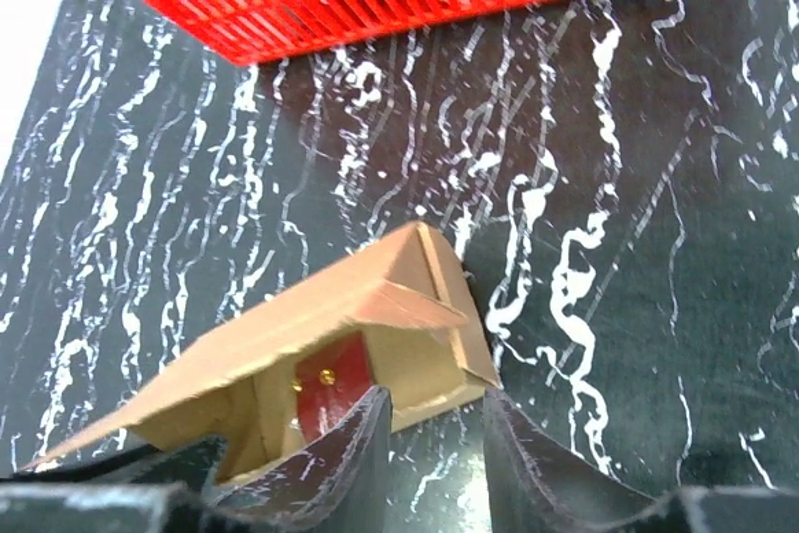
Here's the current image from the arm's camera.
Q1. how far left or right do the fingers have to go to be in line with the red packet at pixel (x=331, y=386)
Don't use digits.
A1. Left by seven centimetres.

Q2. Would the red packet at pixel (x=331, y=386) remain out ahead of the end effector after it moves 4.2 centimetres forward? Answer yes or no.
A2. Yes.

